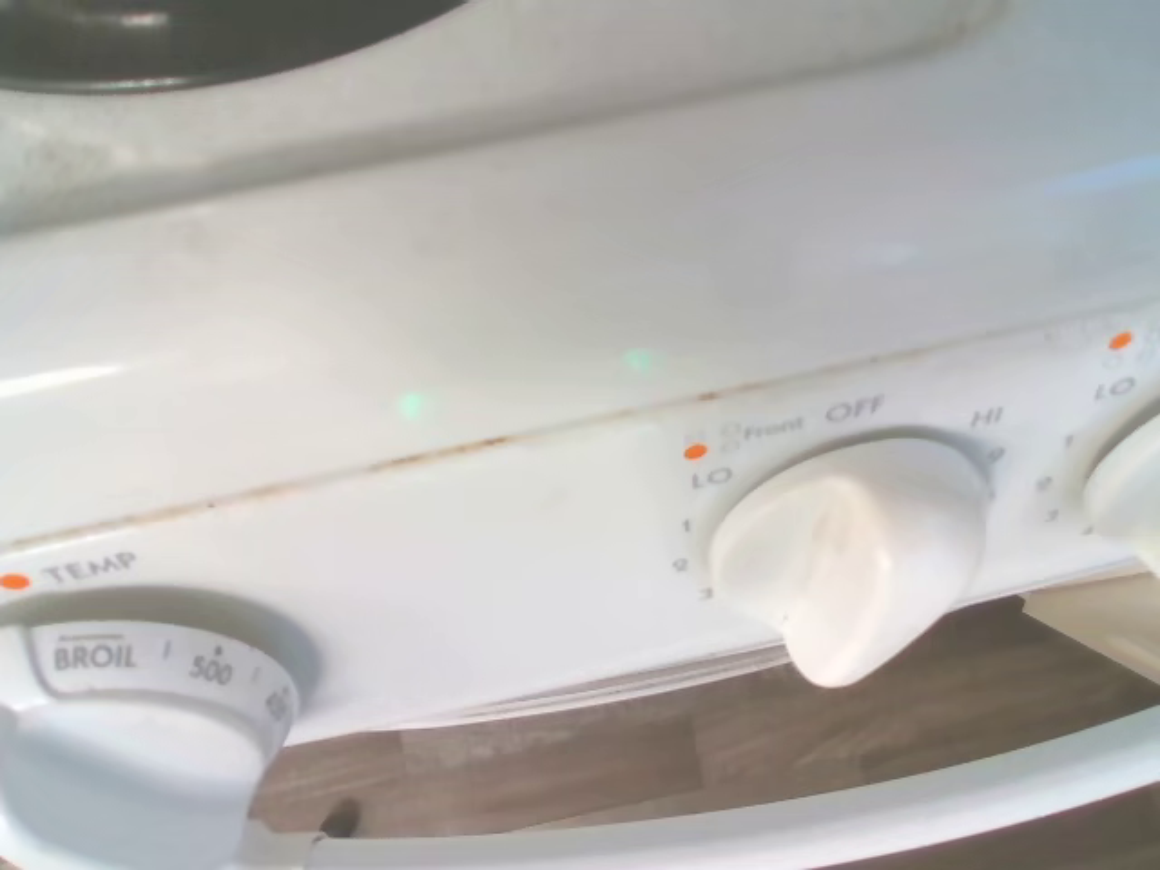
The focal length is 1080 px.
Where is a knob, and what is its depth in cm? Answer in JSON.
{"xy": [856, 544], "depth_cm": 17.2}
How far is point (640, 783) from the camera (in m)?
1.043
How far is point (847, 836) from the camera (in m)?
0.268
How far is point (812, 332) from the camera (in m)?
0.156
